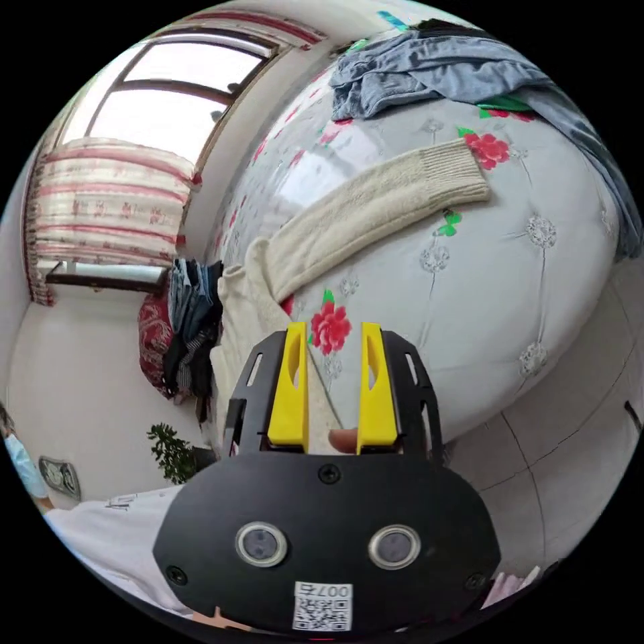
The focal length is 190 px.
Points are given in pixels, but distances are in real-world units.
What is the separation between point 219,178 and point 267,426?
1977mm

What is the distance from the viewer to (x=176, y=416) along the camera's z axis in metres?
1.186

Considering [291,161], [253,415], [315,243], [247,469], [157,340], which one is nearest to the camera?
[247,469]

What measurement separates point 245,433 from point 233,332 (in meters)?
0.516

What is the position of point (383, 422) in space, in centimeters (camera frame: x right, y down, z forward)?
(2.2, 3.5, 6.3)

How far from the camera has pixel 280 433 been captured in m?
0.061

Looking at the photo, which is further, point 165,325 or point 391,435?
point 165,325

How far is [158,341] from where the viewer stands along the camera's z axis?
1060mm

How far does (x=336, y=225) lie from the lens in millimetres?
246

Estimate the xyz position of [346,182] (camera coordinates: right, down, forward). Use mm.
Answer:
(33, -225, 239)

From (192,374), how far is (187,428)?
2.385 feet

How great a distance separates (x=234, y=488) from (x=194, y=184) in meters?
1.951

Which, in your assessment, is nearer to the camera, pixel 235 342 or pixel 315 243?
pixel 315 243

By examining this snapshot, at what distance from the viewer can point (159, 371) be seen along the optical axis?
3.821ft

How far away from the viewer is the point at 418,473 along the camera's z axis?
42 mm

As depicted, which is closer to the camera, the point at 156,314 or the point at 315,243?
the point at 315,243

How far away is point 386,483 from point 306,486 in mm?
22

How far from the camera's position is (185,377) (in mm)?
886

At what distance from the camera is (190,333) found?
0.848 meters

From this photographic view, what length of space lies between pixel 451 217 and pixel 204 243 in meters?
2.070

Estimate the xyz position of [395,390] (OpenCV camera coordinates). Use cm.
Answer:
(3.0, 2.6, 7.3)

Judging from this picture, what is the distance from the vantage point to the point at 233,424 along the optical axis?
64mm

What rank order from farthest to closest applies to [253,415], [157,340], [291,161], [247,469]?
[157,340] > [291,161] > [253,415] > [247,469]
